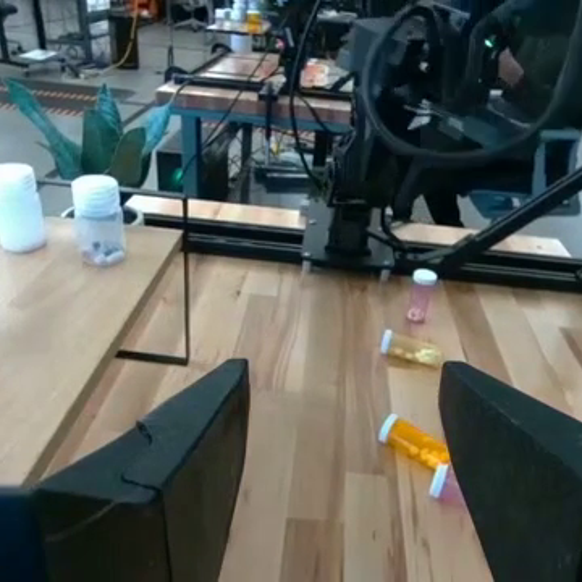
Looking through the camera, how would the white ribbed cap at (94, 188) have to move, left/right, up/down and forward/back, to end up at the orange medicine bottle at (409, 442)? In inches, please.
right by 9.5, down by 8.0, forward by 2.9
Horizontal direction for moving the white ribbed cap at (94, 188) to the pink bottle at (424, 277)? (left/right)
right
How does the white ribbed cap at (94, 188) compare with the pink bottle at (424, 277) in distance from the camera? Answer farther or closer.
closer
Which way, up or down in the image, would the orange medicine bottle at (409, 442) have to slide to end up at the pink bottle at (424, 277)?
up
